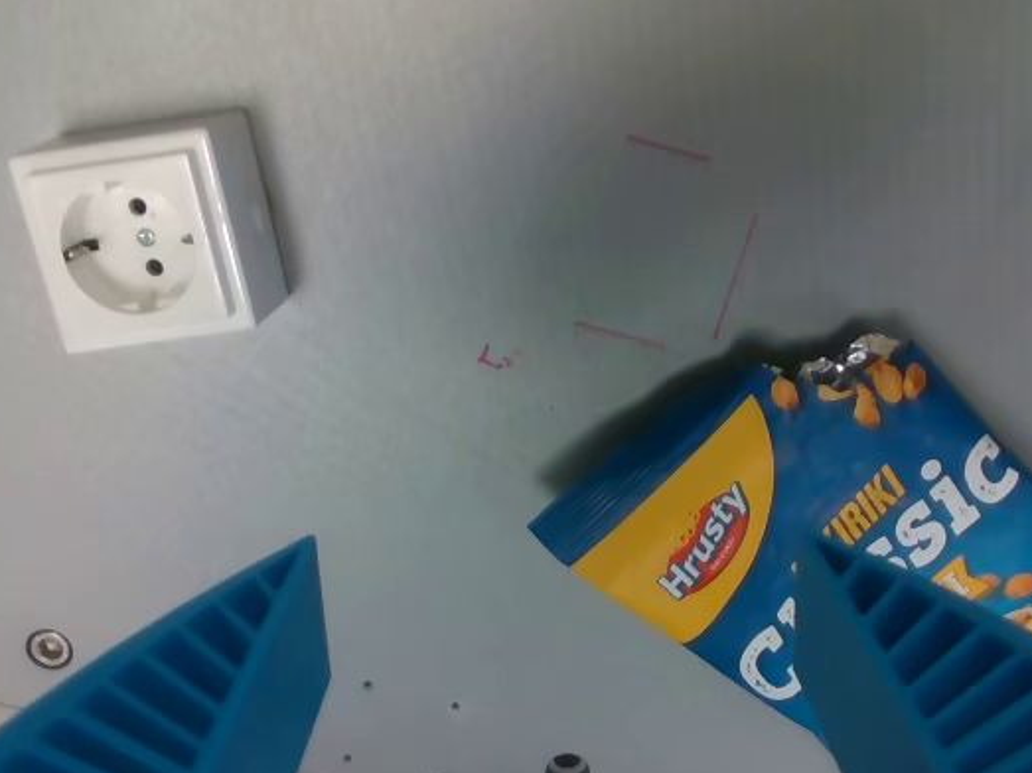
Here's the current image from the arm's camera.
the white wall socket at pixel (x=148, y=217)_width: 0.06 m
